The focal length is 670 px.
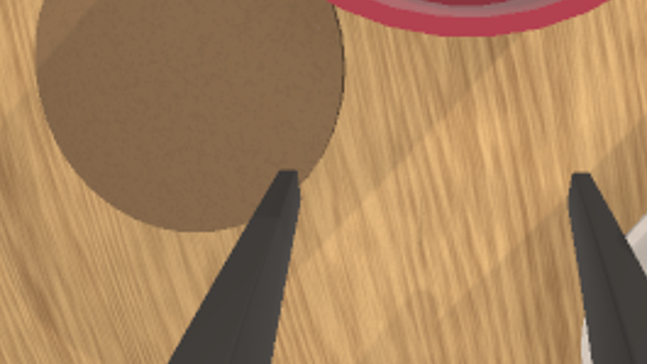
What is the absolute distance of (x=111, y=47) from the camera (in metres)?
0.194

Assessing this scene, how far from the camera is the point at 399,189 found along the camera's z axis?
0.191 metres

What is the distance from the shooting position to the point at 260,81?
0.187 meters

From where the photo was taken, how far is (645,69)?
167mm

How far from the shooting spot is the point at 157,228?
8.34 inches

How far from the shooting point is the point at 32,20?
0.663ft

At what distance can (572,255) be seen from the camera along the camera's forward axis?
0.186m

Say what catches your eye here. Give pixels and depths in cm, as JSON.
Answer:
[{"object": "coaster", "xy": [184, 64], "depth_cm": 19.0}]
